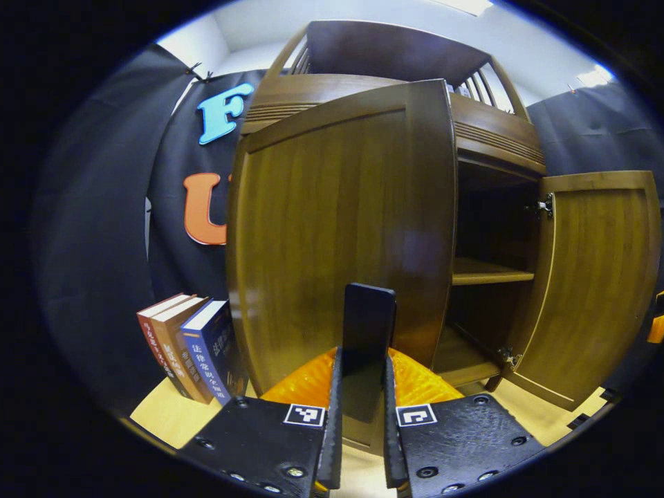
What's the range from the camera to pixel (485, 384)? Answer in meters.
0.346 meters.
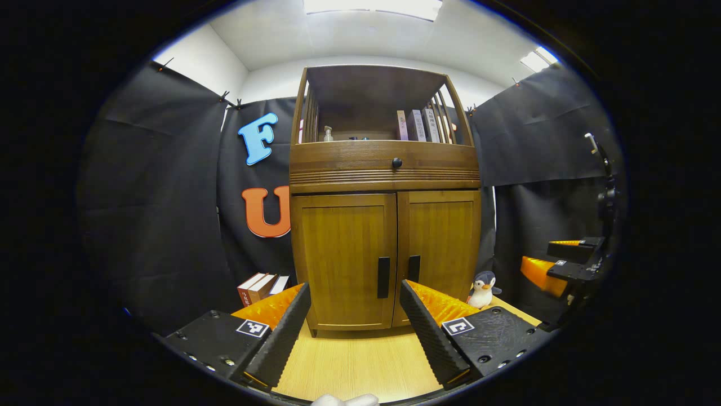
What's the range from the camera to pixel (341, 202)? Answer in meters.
0.433 meters.
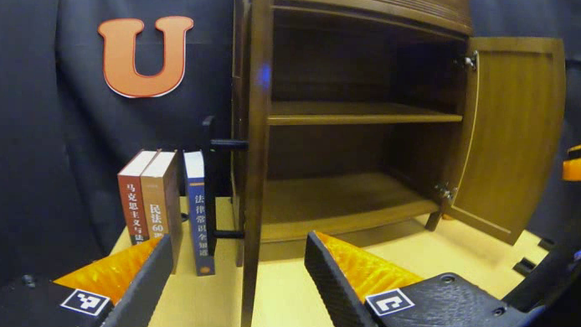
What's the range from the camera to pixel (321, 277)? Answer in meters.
0.129 meters.
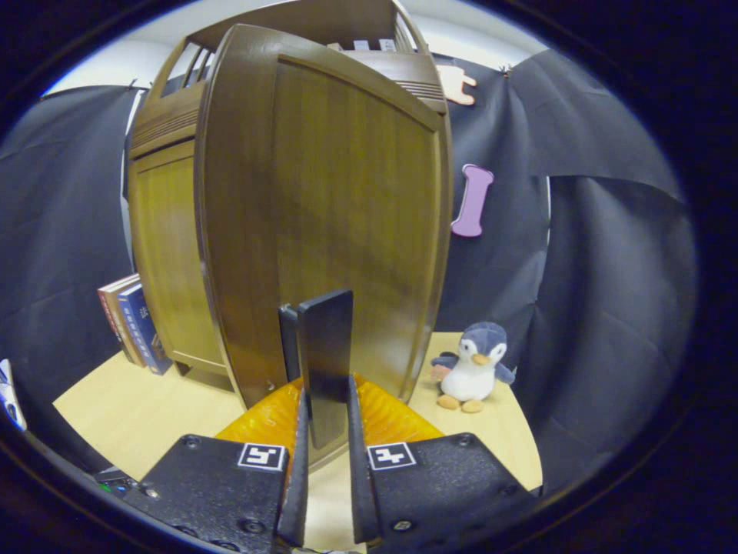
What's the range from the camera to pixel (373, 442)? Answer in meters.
0.076 meters.
